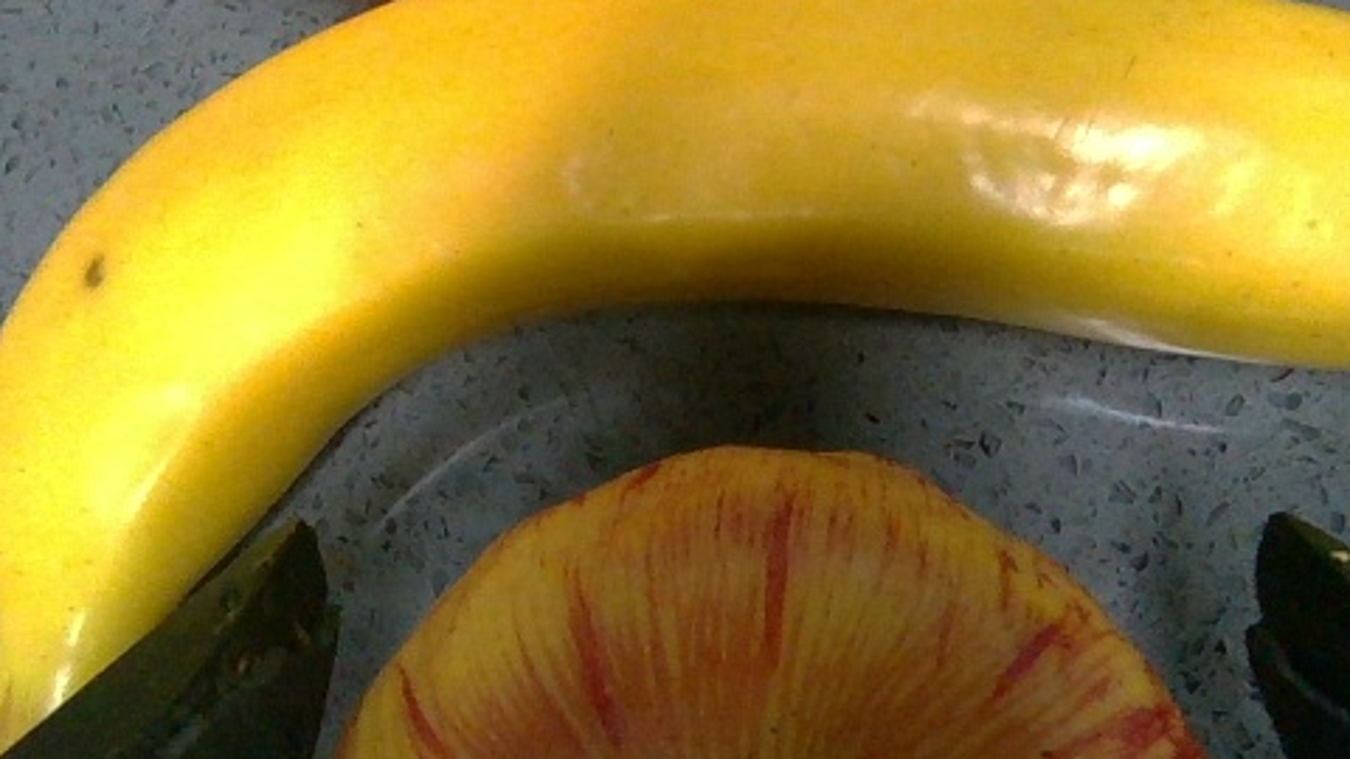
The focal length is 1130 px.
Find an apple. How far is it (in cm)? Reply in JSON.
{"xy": [783, 735], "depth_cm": 7.0}
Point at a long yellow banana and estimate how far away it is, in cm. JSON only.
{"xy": [755, 170], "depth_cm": 11.1}
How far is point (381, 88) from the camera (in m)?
0.116
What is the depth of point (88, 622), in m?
0.122
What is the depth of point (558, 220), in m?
0.113
